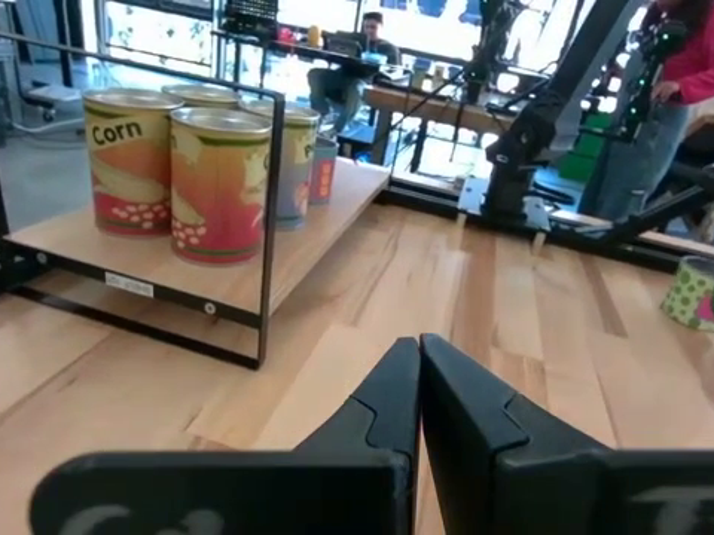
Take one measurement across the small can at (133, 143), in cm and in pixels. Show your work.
True size ≈ 10.5 cm
Edge pixels: (133, 89), (133, 235)
Size in the image = 235 − 89 = 146 px
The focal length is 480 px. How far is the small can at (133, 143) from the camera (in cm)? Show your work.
Distance from the camera = focal length × true size ÷ size in the image = 480 × 10.5 ÷ 146 = 34.5 cm
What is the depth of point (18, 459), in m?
0.237
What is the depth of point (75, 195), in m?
2.363
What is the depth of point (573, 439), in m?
0.061
